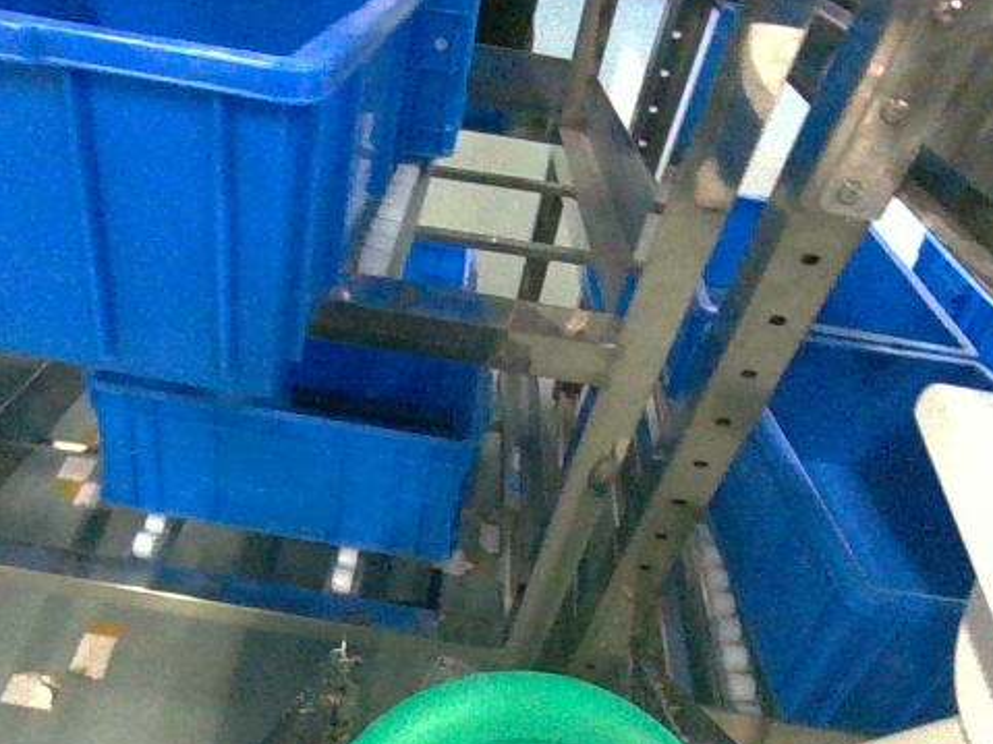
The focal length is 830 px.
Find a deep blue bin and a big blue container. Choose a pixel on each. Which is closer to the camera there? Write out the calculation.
Deep blue bin: at (361, 463), depth ≈ 88.3 cm
Big blue container: at (108, 173), depth ≈ 37.2 cm
Compare the depths: 37.2 < 88.3
Closer to the camera: big blue container
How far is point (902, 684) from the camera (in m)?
0.69
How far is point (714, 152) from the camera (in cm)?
48.2
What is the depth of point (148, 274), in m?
0.40
